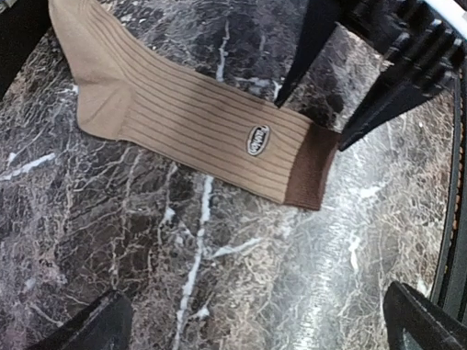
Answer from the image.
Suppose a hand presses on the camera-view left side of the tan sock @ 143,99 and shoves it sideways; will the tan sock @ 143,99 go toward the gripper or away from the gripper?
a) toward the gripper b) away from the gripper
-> a
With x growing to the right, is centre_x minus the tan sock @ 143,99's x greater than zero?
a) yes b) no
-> a
